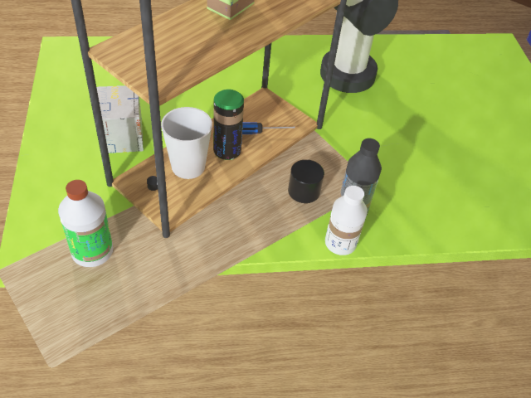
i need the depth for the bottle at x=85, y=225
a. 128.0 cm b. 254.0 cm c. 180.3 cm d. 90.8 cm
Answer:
d
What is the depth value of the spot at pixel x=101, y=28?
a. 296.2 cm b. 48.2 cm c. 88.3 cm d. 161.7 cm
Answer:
a
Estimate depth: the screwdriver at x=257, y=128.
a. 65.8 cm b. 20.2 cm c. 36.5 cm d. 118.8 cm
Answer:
d
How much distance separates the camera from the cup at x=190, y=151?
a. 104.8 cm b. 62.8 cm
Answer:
a
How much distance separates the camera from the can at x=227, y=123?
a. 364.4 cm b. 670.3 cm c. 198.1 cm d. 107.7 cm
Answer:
d
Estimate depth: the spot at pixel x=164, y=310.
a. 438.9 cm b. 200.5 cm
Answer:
b
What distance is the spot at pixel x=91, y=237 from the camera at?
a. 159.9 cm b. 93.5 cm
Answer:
b
